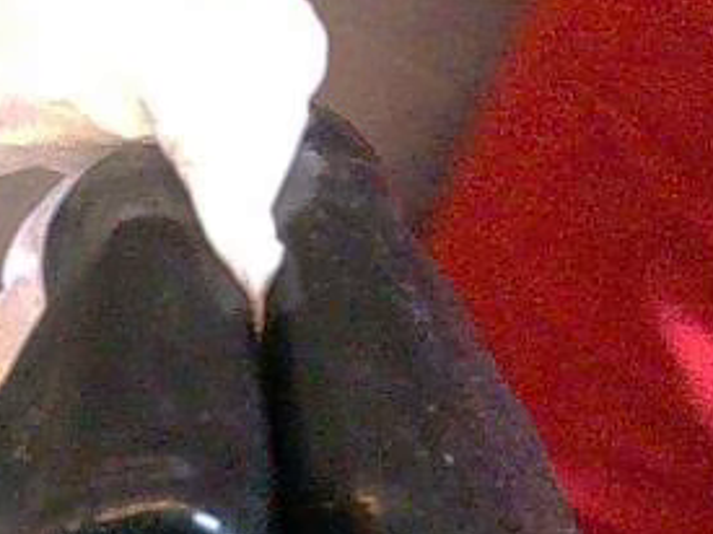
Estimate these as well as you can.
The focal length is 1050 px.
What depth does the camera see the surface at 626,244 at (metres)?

approx. 0.344 m

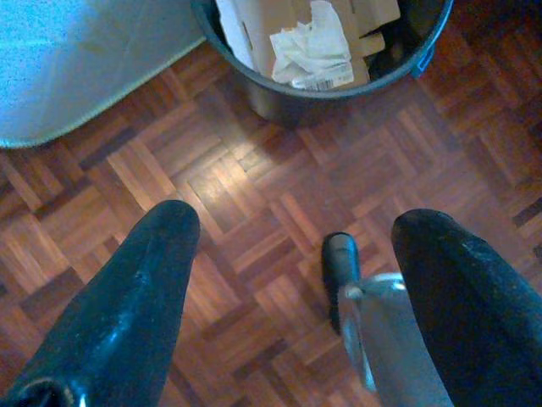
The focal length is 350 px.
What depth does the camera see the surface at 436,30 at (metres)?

approx. 0.374 m

